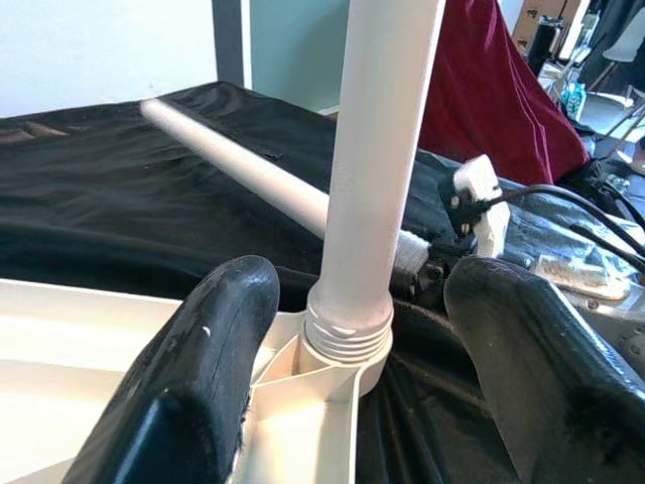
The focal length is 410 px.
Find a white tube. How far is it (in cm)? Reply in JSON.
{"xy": [393, 35], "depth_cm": 14.3}
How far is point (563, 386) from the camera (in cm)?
6.0
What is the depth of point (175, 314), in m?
0.072
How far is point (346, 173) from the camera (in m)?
0.176
